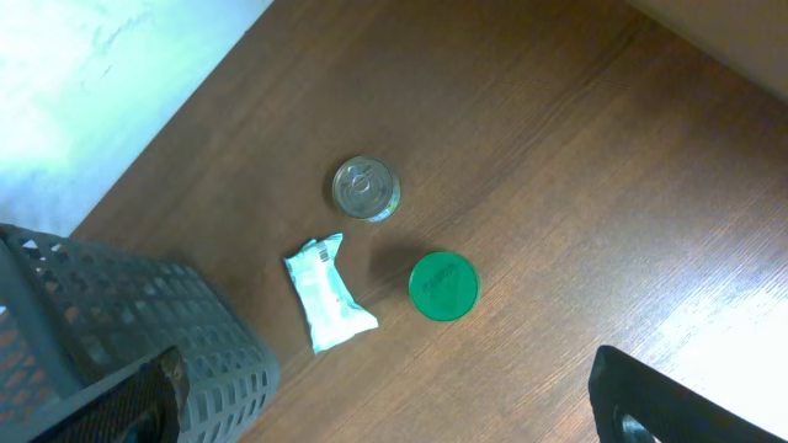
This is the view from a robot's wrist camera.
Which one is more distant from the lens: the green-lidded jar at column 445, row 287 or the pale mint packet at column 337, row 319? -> The pale mint packet
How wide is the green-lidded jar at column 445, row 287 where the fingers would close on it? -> Roughly 6.7 centimeters
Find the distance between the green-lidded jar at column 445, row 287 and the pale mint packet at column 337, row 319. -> Roughly 14.4 centimeters
